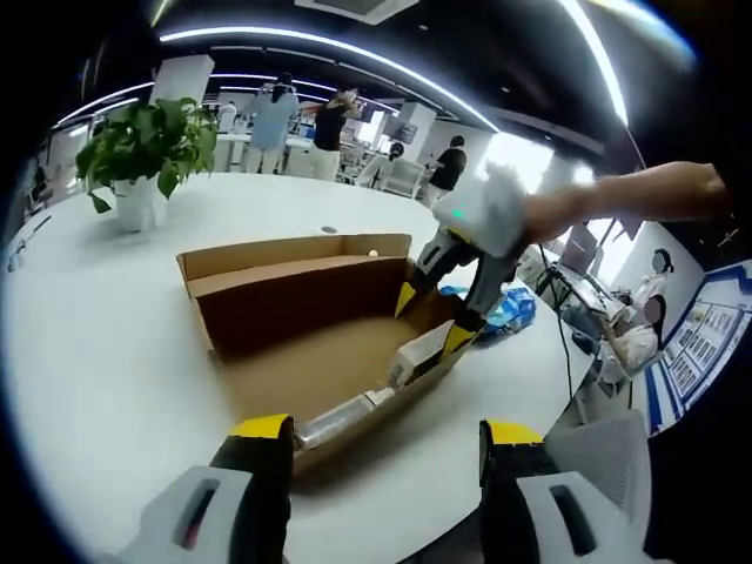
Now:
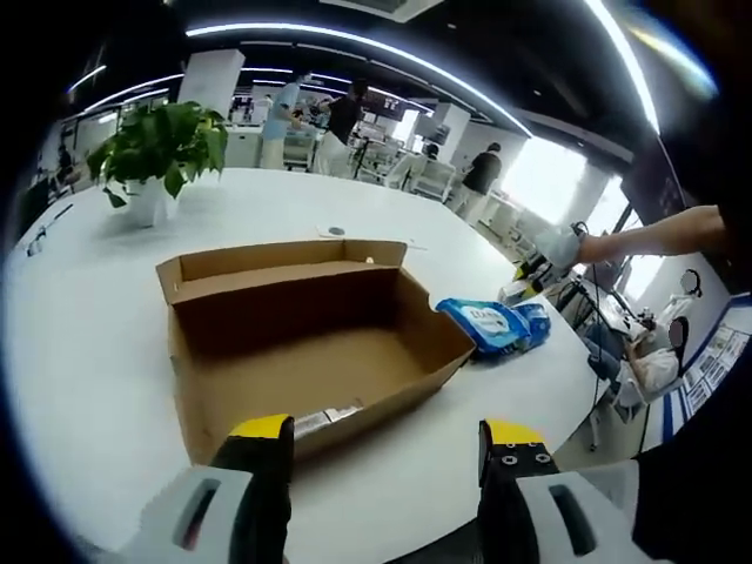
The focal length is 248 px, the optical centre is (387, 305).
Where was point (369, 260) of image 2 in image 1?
[373, 252]
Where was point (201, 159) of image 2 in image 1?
[192, 159]
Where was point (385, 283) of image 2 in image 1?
[395, 273]
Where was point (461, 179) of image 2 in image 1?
[428, 177]
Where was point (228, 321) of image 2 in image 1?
[251, 315]
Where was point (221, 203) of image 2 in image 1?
[208, 207]
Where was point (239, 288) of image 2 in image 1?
[265, 279]
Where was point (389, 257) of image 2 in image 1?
[394, 249]
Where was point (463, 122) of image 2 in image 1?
[429, 121]
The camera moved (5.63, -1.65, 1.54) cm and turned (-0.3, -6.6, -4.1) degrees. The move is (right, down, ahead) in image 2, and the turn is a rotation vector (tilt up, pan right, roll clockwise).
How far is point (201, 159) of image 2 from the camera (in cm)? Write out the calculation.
Match in image 1: (192, 159)
Lens distortion: too large to triangulate
Depth by eye ~ 35.0 cm
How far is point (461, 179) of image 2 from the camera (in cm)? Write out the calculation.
Match in image 1: (428, 177)
Lens distortion: too large to triangulate
Depth by eye ~ 307.9 cm
